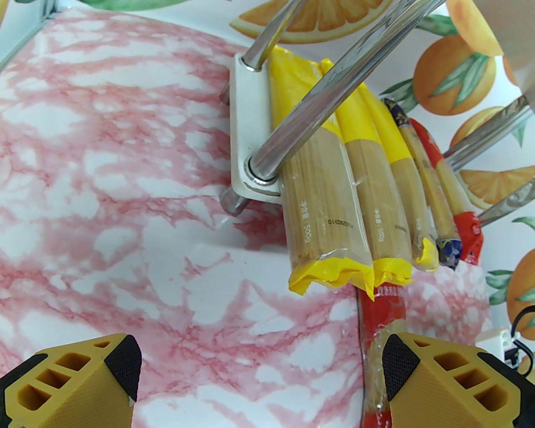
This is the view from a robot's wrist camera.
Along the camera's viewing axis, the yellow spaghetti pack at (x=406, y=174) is 11.7 inches out.
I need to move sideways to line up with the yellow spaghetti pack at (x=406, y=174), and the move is 7.3 inches right.
